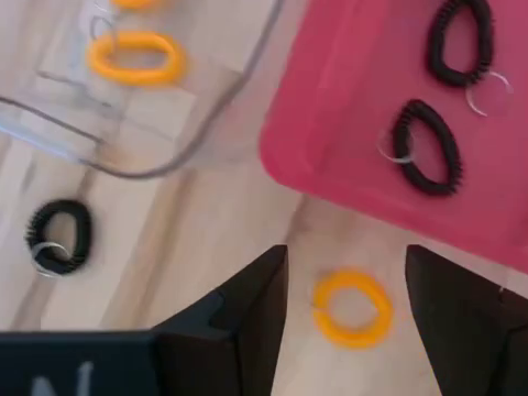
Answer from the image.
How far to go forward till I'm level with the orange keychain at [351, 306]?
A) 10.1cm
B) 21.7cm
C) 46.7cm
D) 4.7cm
A
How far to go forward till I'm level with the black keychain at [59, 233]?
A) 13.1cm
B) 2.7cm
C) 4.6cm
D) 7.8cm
A
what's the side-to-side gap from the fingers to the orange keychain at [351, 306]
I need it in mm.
13mm to the right
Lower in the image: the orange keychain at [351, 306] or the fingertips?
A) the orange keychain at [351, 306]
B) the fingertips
A
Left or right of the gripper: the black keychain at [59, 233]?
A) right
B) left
B
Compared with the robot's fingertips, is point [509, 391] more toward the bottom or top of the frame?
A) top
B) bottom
B
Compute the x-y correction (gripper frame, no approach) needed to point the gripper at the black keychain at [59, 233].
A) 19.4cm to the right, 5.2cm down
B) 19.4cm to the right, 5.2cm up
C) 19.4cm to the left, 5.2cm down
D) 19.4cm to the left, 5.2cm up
C
